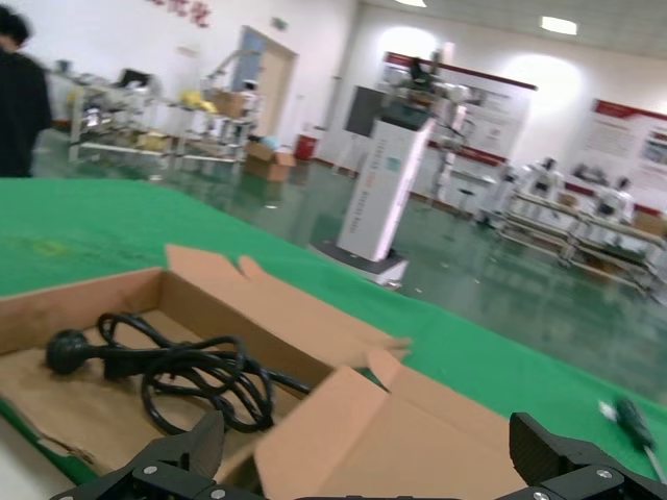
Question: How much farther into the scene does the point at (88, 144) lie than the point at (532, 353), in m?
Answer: 3.26 meters

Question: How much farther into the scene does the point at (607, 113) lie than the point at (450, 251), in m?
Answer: 1.01 meters

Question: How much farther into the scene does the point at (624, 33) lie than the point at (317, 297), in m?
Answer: 4.54 meters

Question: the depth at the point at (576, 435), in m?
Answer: 0.50 meters

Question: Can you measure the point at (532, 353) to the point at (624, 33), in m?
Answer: 6.38 meters

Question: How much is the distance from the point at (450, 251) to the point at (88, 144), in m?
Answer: 3.84 meters

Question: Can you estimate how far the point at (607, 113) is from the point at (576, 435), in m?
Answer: 6.36 meters

